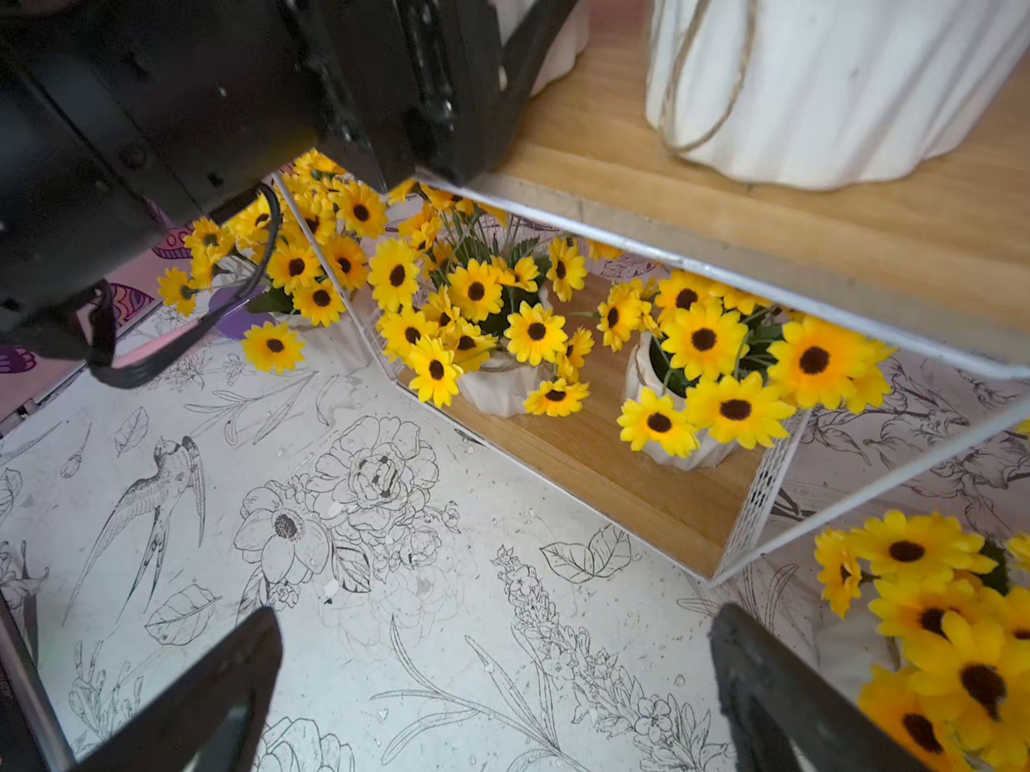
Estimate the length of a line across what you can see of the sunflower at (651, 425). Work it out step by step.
Actual size ≈ 3.6 cm
Opposite edges: (629, 399), (679, 457)
Apparent size = sqrt((679 - 629)^2 + (457 - 399)^2) = 77 px
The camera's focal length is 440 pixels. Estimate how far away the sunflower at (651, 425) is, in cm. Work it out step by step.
Depth = focal length * actual size / apparent size = 440 * 3.6 / 77 = 20.6 cm
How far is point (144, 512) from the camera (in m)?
0.390
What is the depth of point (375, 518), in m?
0.358
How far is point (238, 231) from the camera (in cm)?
29.8
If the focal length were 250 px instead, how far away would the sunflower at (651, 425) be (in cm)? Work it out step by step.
Depth = focal length * actual size / apparent size = 250 * 3.6 / 77 = 11.7 cm
